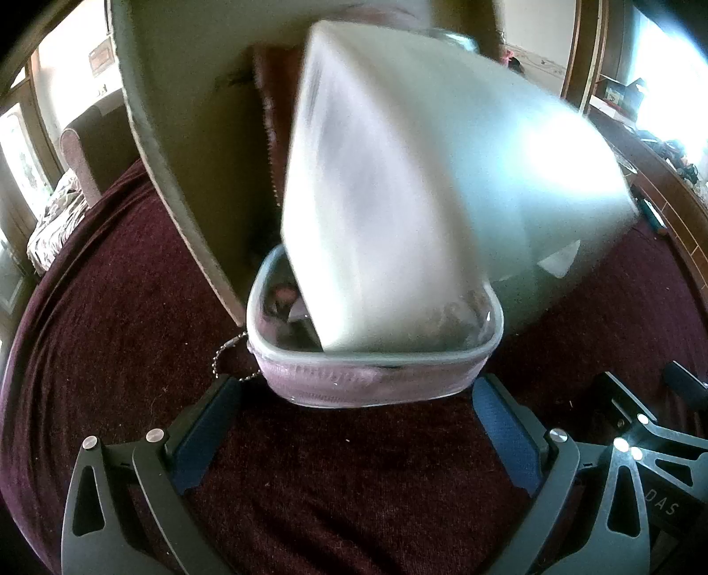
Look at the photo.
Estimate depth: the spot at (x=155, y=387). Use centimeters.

About 11cm

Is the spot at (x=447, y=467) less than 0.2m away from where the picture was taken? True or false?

True

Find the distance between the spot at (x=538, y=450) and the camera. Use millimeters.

About 52mm

